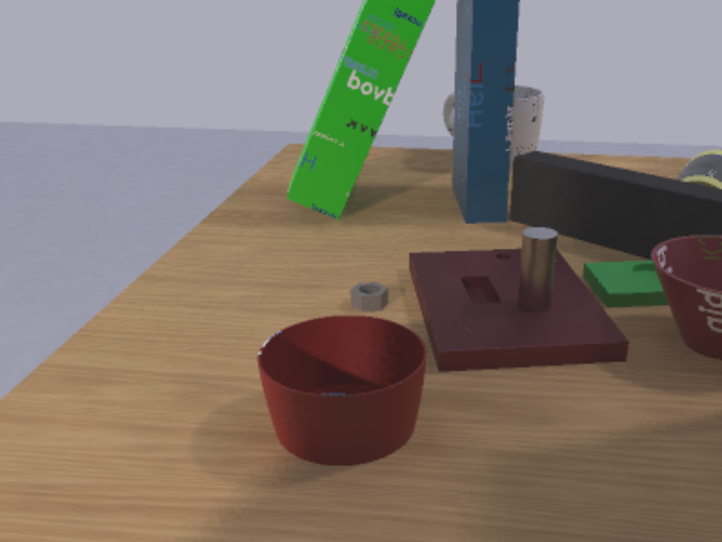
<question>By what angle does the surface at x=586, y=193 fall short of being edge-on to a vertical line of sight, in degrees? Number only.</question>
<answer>0</answer>
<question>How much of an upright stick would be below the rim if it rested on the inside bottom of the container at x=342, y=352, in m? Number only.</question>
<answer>0.034</answer>
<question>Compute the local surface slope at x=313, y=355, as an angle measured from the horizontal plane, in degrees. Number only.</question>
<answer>82</answer>
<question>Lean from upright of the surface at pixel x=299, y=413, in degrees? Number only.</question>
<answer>6</answer>
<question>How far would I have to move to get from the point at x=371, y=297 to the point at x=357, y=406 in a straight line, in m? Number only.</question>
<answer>0.150</answer>
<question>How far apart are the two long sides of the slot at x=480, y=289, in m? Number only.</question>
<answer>0.017</answer>
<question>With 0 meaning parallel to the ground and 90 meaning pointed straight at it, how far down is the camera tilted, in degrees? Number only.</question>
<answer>23</answer>
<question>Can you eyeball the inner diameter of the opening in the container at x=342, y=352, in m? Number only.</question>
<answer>0.069</answer>
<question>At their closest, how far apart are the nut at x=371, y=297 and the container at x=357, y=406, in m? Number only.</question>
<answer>0.079</answer>
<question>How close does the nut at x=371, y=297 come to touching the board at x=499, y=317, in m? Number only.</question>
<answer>0.018</answer>
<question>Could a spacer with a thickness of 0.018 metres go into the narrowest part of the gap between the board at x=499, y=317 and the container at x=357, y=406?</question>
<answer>Yes.</answer>
